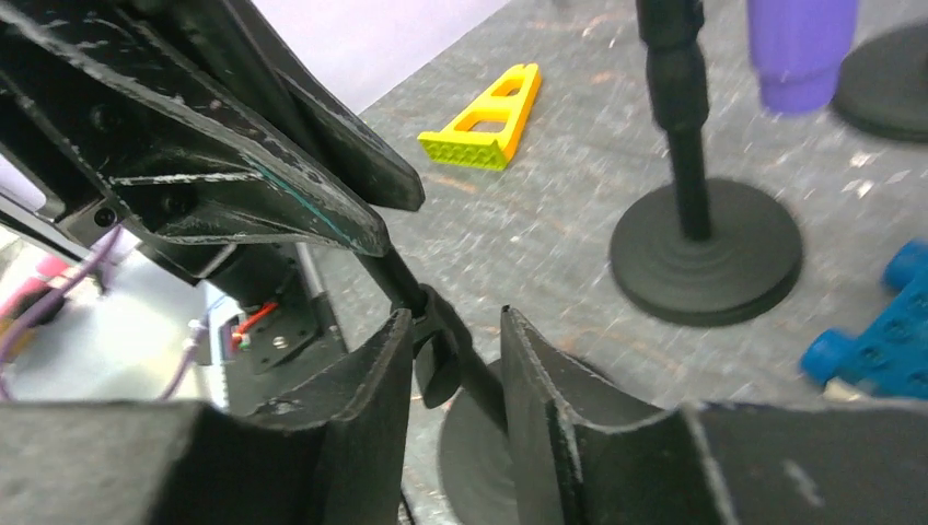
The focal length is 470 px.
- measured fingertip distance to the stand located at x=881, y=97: 324 millimetres
